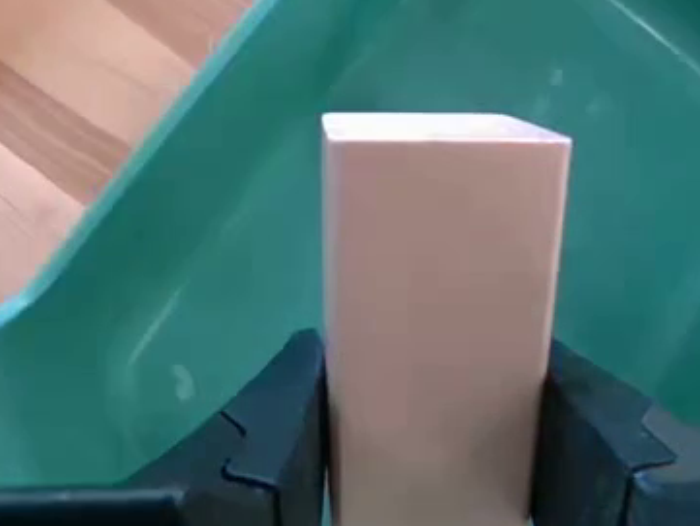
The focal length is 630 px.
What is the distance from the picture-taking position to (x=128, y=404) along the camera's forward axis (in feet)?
0.478

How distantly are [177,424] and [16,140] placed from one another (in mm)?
79

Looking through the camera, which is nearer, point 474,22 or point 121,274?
point 121,274

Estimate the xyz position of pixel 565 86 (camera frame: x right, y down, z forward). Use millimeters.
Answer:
(58, -48, 168)

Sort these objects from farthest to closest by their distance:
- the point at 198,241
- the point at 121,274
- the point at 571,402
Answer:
the point at 198,241
the point at 121,274
the point at 571,402

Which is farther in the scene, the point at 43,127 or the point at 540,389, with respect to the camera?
the point at 43,127

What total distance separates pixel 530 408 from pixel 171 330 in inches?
3.66

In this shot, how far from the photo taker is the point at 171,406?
0.148 meters

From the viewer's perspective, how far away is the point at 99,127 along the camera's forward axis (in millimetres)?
155

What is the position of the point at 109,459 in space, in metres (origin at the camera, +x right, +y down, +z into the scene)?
(-0.052, 0.042, 0.137)

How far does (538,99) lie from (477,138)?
0.333 ft

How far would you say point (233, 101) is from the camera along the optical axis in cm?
12.3

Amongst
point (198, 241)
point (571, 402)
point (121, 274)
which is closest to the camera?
point (571, 402)

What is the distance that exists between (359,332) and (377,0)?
10.5 cm

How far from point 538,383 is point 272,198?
9.0 centimetres

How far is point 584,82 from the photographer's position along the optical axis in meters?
0.169

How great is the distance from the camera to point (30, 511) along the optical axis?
1.44 inches

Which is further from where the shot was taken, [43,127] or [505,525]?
[43,127]

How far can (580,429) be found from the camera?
0.071 m

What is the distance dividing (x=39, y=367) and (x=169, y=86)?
0.261 feet

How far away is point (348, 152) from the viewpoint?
7.6 centimetres

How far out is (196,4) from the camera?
0.528 feet

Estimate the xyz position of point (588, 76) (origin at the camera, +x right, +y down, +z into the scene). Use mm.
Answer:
(65, -51, 169)
